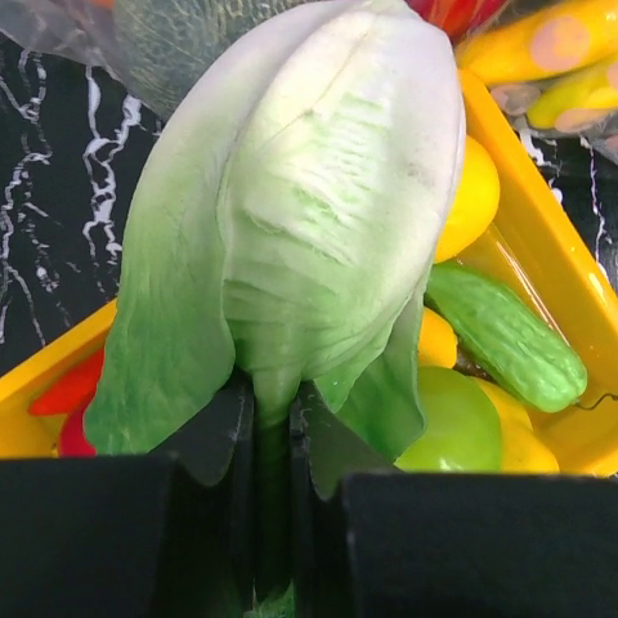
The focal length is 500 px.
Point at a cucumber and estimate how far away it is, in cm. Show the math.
Pixel: (505, 337)
Opposite edges: (477, 362), (529, 308)
Apparent size = sqrt((529 - 477)**2 + (362 - 308)**2) = 75 px
Physical size ~ 4.4 cm
Distance = focal length * physical size / apparent size = 500 * 4.4 / 75 = 29.3 cm
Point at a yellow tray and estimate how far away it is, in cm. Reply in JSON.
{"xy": [596, 440], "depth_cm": 30.2}
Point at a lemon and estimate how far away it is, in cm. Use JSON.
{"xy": [474, 211], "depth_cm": 27.5}
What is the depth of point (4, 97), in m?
0.349
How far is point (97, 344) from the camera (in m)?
0.313
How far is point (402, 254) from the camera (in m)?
0.133
